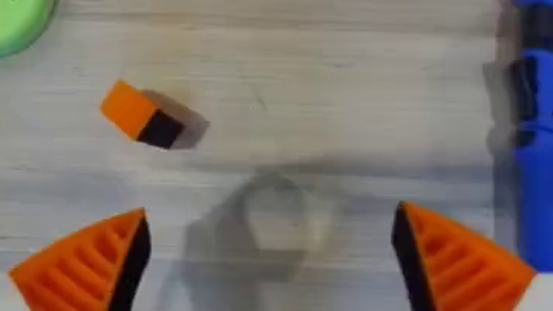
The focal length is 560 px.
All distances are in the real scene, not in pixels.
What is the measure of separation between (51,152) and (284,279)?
16.5 centimetres

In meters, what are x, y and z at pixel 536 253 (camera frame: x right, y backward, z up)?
(0.145, -0.315, -0.055)

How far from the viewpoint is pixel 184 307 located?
1.124 feet

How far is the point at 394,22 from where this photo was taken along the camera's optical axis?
354 millimetres

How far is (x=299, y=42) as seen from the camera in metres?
0.352

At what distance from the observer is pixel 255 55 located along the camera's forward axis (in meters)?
0.352

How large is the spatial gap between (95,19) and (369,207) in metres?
0.207

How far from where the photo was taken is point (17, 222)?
0.344m

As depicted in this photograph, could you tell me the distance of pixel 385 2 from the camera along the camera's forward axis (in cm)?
35.4

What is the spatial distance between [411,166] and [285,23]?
0.385 ft

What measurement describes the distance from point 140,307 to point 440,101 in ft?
0.739

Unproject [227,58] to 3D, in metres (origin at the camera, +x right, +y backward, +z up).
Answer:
(-0.031, -0.351, 0.060)

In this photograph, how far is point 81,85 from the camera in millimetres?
349

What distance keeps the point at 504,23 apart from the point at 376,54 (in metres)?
0.081

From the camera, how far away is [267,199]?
347mm

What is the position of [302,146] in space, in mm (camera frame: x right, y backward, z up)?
(16, -349, 5)

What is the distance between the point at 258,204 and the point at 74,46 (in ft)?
0.495

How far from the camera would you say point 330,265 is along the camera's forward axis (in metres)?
0.345
